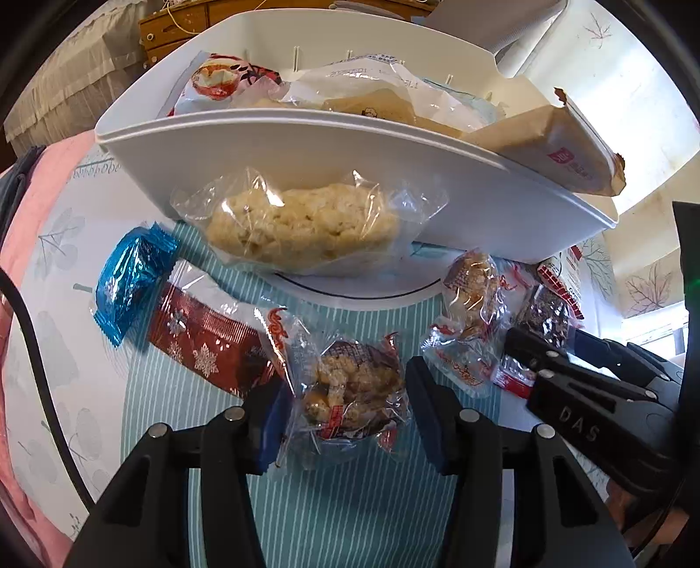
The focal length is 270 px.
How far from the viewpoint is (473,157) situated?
8.2cm

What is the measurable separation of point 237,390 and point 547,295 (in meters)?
0.198

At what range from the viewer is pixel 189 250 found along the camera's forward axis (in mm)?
131

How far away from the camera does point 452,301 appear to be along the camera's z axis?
0.121 metres

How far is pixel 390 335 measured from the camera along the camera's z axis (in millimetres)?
129

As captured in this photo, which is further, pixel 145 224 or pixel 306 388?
pixel 145 224

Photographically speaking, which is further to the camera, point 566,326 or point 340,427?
point 566,326

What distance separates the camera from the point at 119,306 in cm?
10.6

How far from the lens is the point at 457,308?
119 millimetres

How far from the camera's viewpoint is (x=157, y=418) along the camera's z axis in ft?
0.327

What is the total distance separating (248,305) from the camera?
0.125m

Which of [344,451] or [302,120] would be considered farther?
[344,451]

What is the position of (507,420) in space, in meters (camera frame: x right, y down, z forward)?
(0.093, 0.073, 0.125)

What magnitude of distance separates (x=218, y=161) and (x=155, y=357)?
0.100 metres

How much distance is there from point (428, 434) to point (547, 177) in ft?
0.374

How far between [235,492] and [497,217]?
152 millimetres

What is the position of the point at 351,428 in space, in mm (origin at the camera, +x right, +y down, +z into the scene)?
(1, 54, 100)

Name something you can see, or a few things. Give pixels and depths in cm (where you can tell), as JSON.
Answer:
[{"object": "rice-puff bar", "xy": [302, 227]}, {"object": "clear nut-cluster packet", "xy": [355, 393]}, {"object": "red snowflake bar", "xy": [206, 341]}, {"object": "kraft paper bag", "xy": [565, 157]}, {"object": "white bin", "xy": [306, 149], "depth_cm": 8.8}]
